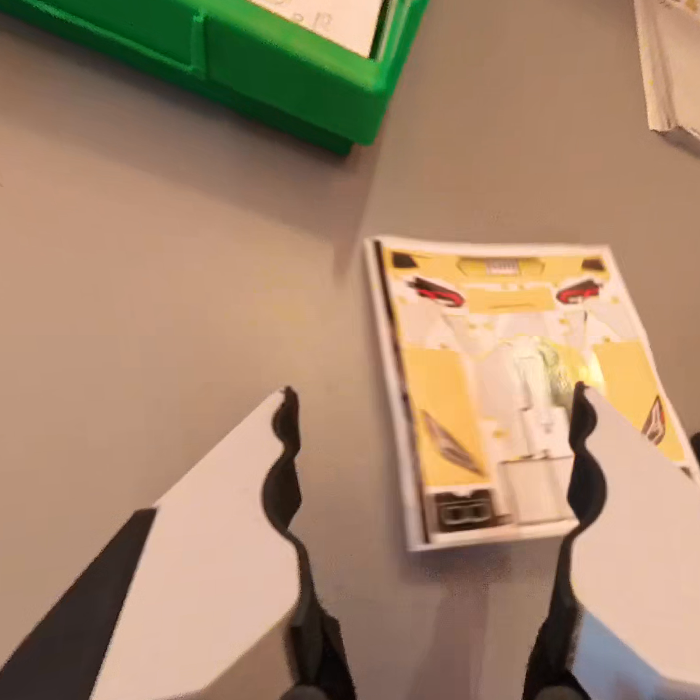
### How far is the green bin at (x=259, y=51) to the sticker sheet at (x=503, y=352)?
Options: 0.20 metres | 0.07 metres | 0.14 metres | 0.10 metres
0.14 metres

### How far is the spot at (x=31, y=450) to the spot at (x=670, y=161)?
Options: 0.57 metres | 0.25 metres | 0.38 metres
0.38 metres

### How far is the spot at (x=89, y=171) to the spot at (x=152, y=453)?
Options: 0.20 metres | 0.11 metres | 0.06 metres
0.11 metres

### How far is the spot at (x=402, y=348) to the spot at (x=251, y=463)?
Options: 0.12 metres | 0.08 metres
0.12 metres

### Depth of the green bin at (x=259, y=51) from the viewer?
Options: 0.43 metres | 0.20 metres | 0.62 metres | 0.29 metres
0.20 metres

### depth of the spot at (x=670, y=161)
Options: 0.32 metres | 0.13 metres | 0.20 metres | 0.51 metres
0.32 metres

